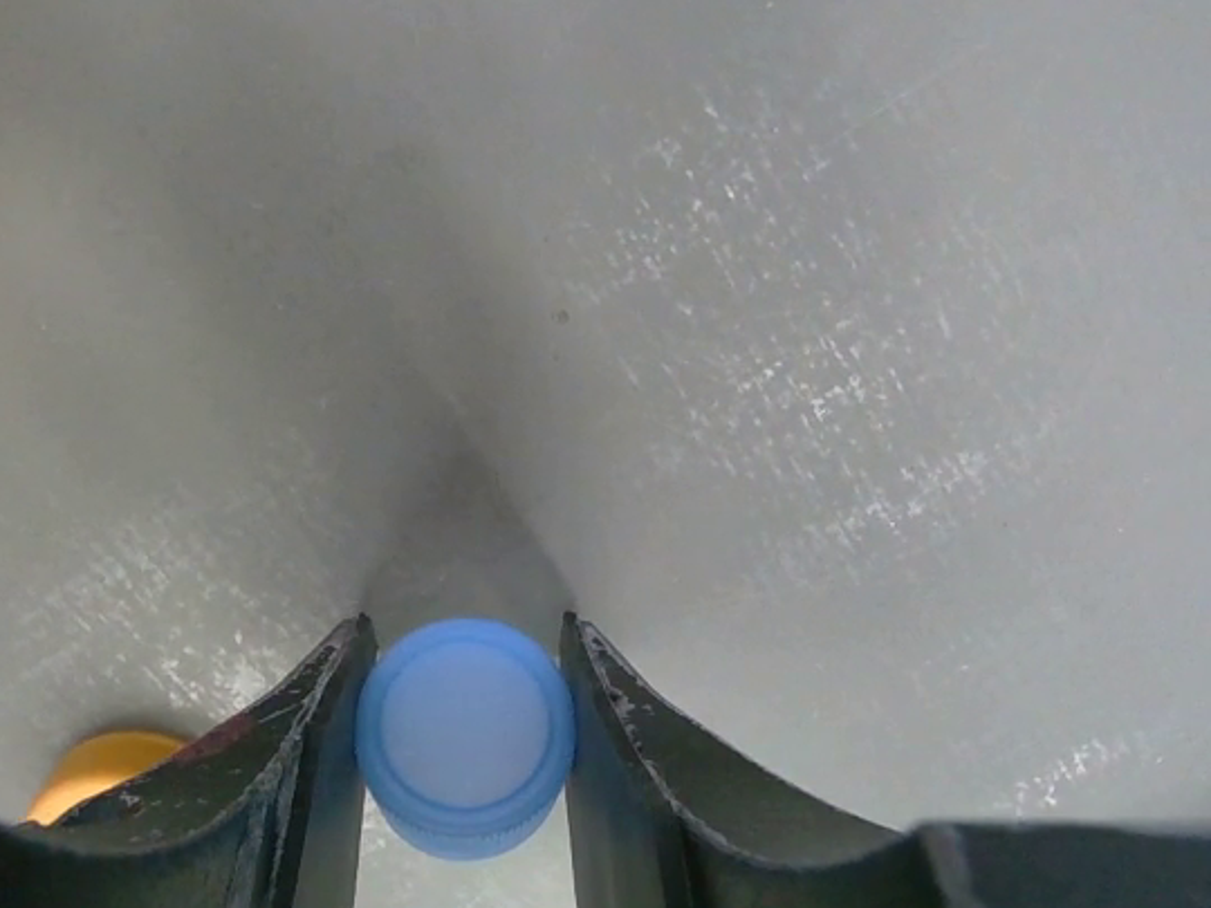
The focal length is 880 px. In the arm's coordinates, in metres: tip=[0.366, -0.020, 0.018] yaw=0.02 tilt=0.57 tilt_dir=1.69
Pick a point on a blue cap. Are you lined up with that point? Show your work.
Blue cap: pixel (465, 707)
Spot straight below the gripper: (471, 637)
Offset right in the picture: about 0.002 m
Offset up in the picture: about 0.002 m
Picture right, in the arm's axes = (cos(yaw), sin(yaw)) = (cos(0.02), sin(0.02)) = (1.000, 0.020)
Picture up, in the arm's axes = (-sin(yaw), cos(yaw)) = (-0.020, 1.000)
Move = offset right * picture right + offset up * picture up = 0.002 * (1.000, 0.020) + 0.002 * (-0.020, 1.000) = (0.002, 0.002) m
Goal = tip + move = (0.366, -0.020) + (0.002, 0.002) = (0.368, -0.018) m
Distance to move = sqrt(0.002^2 + 0.002^2) = 0.003 m
Lined up (within 0.02 m)? 0.003 < 0.02, so yes
